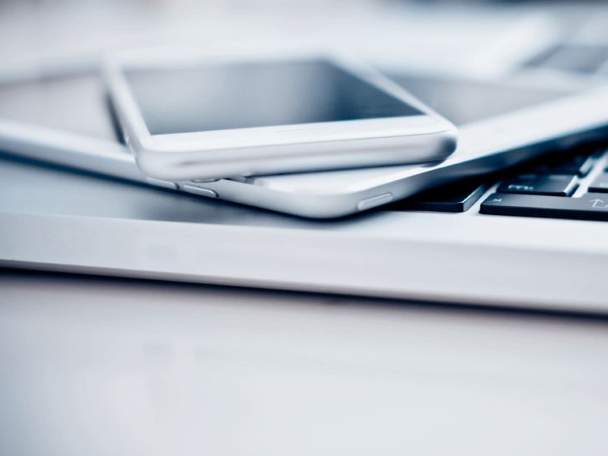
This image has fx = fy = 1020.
1. Give me the range from the camera to the white smartphone at column 265, row 114.
0.213 metres
